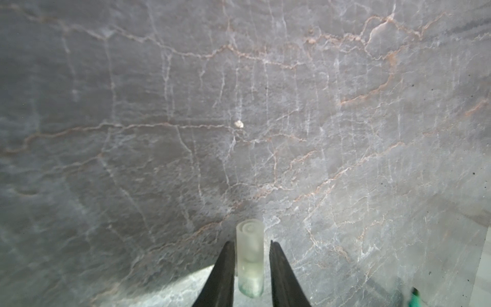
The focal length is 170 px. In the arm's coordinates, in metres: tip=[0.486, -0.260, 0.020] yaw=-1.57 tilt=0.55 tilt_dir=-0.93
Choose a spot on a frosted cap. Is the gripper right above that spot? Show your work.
Frosted cap: at (250, 255)
Spot straight below the gripper: (247, 248)
Gap right in the image ≈ 0.001 m
Gap up in the image ≈ -0.003 m
Image right, in the arm's axes = (cos(yaw), sin(yaw)) = (cos(-1.57), sin(-1.57)) = (0.001, -1.000)
Image up, in the arm's axes = (-sin(yaw), cos(yaw)) = (1.000, 0.001)
Move = gap right × image right + gap up × image up = 0.001 × (0.001, -1.000) + (-0.003) × (1.000, 0.001) = (-0.003, -0.001) m
Target = tip + move = (0.486, -0.260) + (-0.003, -0.001) = (0.483, -0.261) m
Length of the move = √((-0.003)² + (-0.001)²) = 0.003 m
Lined up (within 0.02 m)? 0.003 < 0.02, so yes
